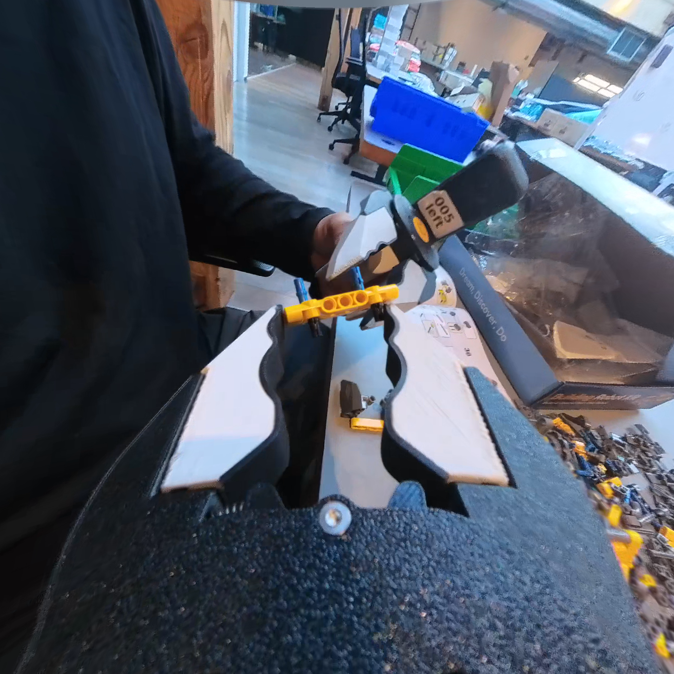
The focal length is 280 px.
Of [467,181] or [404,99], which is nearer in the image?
[467,181]

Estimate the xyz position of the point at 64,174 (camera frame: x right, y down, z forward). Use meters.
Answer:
(-0.153, -0.091, 0.158)

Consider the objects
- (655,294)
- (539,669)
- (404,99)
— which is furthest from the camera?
(404,99)

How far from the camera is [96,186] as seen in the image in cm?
17.3

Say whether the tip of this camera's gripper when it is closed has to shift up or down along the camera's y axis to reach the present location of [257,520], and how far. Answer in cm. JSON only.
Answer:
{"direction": "down", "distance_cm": 4.7}

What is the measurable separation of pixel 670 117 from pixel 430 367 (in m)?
3.583

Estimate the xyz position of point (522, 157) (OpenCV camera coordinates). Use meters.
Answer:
(0.264, -0.255, 0.402)

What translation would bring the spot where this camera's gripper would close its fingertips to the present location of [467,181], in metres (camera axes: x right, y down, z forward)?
(0.105, -0.111, 0.074)

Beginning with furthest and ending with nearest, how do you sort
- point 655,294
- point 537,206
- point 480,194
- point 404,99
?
point 404,99 → point 537,206 → point 655,294 → point 480,194

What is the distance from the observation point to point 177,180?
322 mm

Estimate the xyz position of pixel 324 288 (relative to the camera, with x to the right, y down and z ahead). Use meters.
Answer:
(-0.013, -0.048, 0.277)

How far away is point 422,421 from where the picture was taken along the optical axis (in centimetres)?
7.5

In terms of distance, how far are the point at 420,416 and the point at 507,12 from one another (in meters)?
7.473

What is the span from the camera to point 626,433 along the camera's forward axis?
0.342 meters

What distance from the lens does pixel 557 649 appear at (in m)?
0.038

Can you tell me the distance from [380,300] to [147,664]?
127 mm

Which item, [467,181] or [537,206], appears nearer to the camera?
[467,181]

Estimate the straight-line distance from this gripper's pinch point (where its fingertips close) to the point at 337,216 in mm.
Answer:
176

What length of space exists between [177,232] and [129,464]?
9.59 inches

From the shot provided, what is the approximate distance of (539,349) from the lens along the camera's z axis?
34.1 centimetres

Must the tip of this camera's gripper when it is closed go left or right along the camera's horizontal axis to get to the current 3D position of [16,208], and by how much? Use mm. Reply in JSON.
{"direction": "left", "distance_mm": 160}

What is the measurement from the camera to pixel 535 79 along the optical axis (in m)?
4.821

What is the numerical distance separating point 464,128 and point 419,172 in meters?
0.195

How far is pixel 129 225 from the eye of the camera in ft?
0.643

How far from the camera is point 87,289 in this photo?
0.578ft

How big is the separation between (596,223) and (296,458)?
0.474m

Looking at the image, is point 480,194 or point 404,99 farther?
point 404,99
